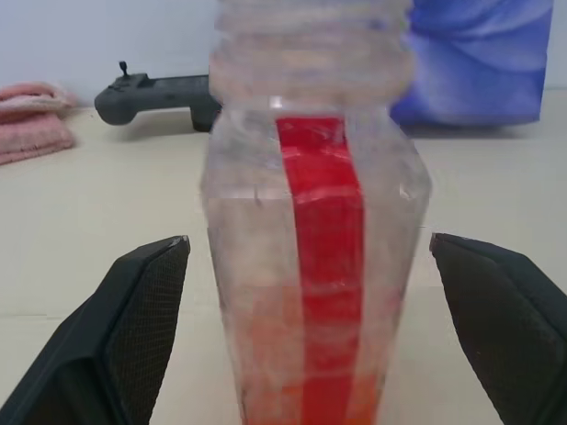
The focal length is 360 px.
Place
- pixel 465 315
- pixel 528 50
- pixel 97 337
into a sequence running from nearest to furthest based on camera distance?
pixel 97 337
pixel 465 315
pixel 528 50

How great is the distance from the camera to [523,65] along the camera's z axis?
0.373 meters

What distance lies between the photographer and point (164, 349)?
0.082 metres

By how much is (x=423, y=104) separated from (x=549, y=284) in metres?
0.346

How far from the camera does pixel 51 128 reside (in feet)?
1.400

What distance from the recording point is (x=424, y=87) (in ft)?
1.226

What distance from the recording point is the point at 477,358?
8.0cm

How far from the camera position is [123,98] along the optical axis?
402 millimetres

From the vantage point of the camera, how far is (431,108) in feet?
1.234

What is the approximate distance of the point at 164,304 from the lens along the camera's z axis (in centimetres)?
8.3

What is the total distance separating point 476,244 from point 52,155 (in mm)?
453

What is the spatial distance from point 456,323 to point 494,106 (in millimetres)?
367

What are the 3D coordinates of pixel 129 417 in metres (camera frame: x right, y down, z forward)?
(-0.027, 0.036, 0.063)

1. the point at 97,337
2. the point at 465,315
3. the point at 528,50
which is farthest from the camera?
the point at 528,50

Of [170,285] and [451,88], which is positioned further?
[451,88]

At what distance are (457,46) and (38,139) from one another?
468 mm

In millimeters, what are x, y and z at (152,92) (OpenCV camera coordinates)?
(-149, -137, 410)

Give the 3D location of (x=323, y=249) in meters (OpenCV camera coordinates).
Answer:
(0.008, 0.007, 0.074)

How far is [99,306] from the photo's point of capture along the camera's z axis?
0.211 ft

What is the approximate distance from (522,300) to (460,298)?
0.073 feet

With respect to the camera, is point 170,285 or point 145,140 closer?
point 170,285

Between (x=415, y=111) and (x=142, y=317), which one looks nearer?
(x=142, y=317)

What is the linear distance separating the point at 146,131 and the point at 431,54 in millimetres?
341
